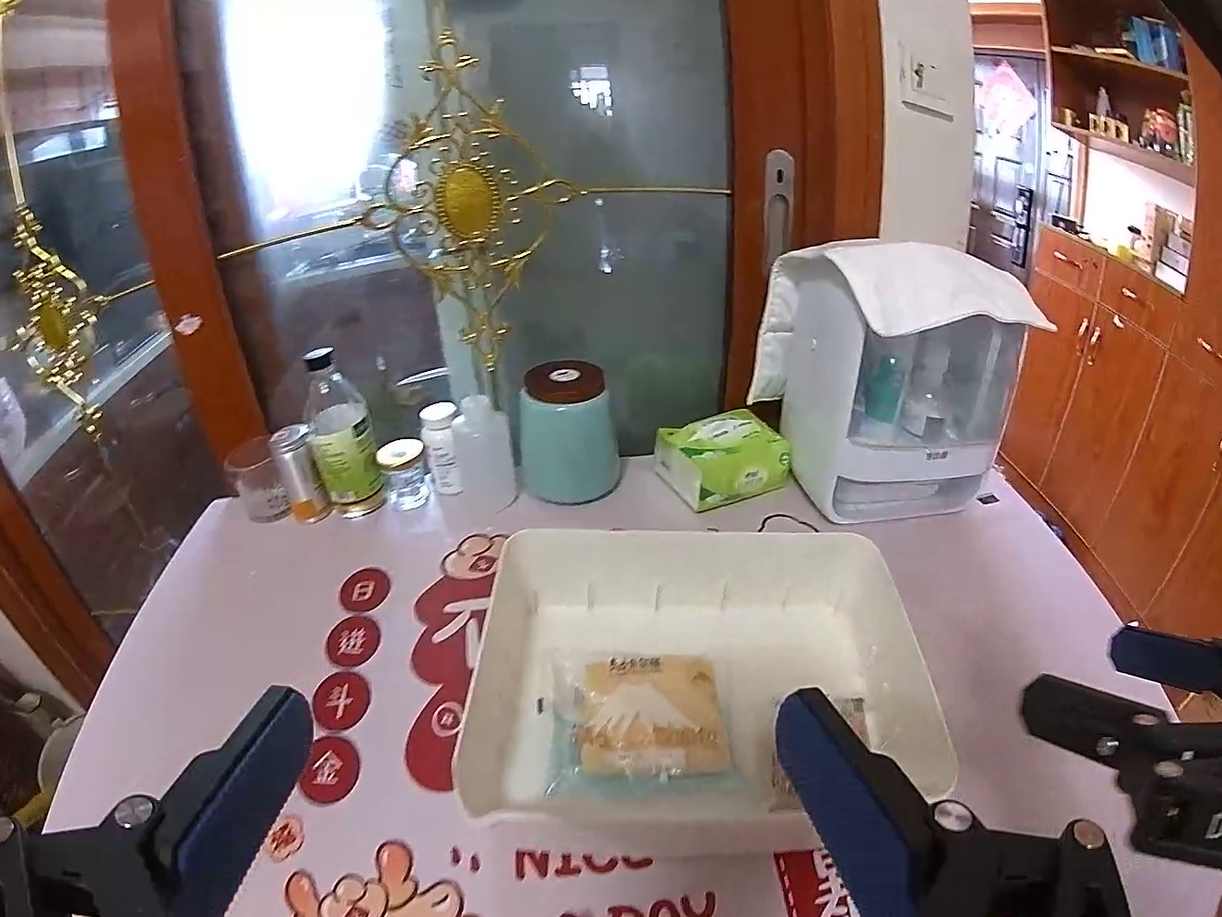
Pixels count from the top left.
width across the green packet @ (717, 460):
4 inches.
